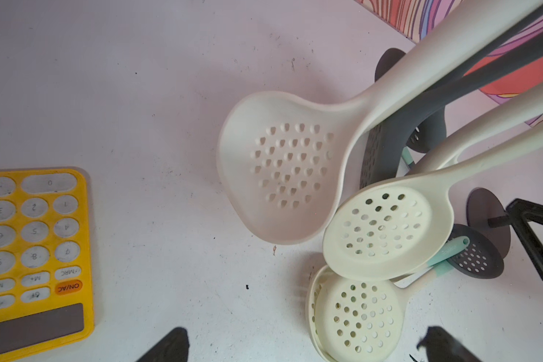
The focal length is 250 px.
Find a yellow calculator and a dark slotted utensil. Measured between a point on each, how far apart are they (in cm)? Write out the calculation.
Yellow calculator: at (23, 292), depth ≈ 18.8 cm
Dark slotted utensil: at (478, 261), depth ≈ 40.6 cm
Gap across the image ≈ 50.4 cm
Depth gap = 40.6 − 18.8 = 21.8 cm
Distance = √(gap across the image² + depth gap²) = √(50.4² + 21.8²) = 54.9 cm
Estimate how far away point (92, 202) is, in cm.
22.7
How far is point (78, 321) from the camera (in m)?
0.197
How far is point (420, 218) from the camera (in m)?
0.189
